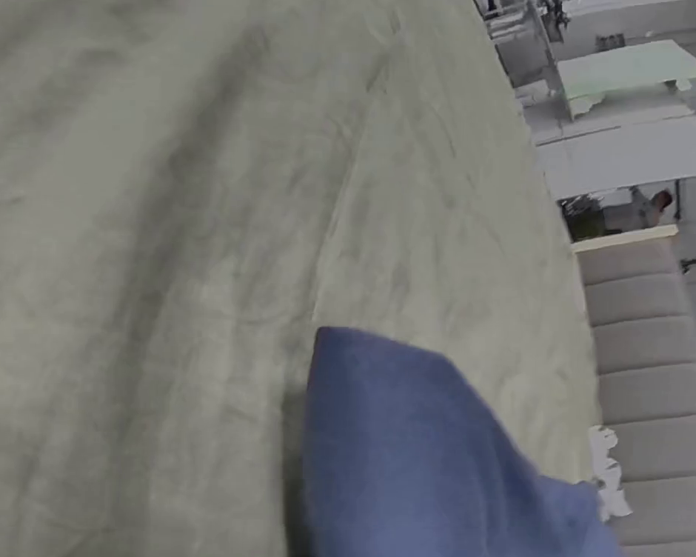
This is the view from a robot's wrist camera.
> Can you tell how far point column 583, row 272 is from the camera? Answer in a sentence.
From the lens, point column 583, row 272 is about 124.3 centimeters away.
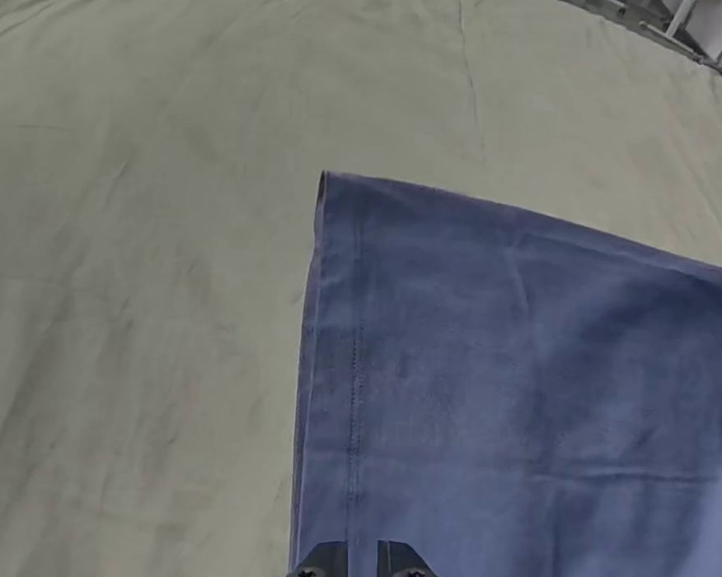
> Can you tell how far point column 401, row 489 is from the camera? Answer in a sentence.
From the lens, point column 401, row 489 is about 14.7 centimeters away.
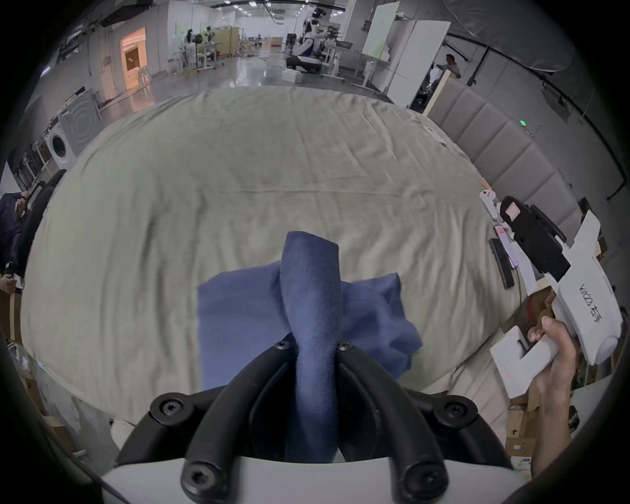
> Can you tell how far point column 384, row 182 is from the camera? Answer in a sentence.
From the lens, point column 384, row 182 is about 39.2 centimeters away.
